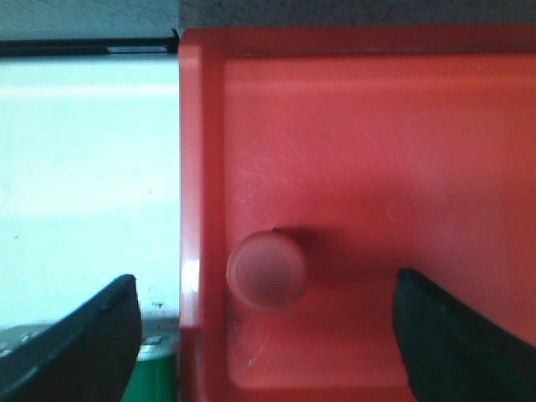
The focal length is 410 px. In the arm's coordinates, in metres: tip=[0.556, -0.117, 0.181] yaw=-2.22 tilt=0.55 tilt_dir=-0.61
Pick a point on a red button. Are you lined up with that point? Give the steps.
Red button: pixel (266, 270)
Spot straight below the gripper: (278, 292)
Error right in the image ≈ -0.005 m
Error up in the image ≈ 0.010 m
Image right, in the arm's axes = (cos(yaw), sin(yaw)) = (cos(-2.22), sin(-2.22)) = (-0.605, -0.797)
Image up, in the arm's axes = (-sin(yaw), cos(yaw)) = (0.797, -0.605)
Move = error right * image right + error up * image up = -0.005 * (-0.605, -0.797) + 0.010 * (0.797, -0.605) = (0.011, -0.002) m
Target = tip + move = (0.556, -0.117) + (0.011, -0.002) = (0.567, -0.119) m
Length of the move = sqrt(0.011^2 + (-0.002)^2) = 0.011 m
Lined up (within 0.02 m)? 0.011 < 0.02, so yes
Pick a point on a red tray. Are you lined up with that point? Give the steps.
Red tray: pixel (377, 126)
Spot straight below the gripper: (278, 292)
Error right in the image ≈ 0.067 m
Error up in the image ≈ 0.104 m
Image right, in the arm's axes = (cos(yaw), sin(yaw)) = (cos(-2.22), sin(-2.22)) = (-0.605, -0.797)
Image up, in the arm's axes = (-sin(yaw), cos(yaw)) = (0.797, -0.605)
Move = error right * image right + error up * image up = 0.067 * (-0.605, -0.797) + 0.104 * (0.797, -0.605) = (0.042, -0.116) m
Target = tip + move = (0.556, -0.117) + (0.042, -0.116) = (0.598, -0.233) m
Length of the move = sqrt(0.042^2 + (-0.116)^2) = 0.123 m
Lined up (within 0.02 m)? 0.123 >= 0.02, so no
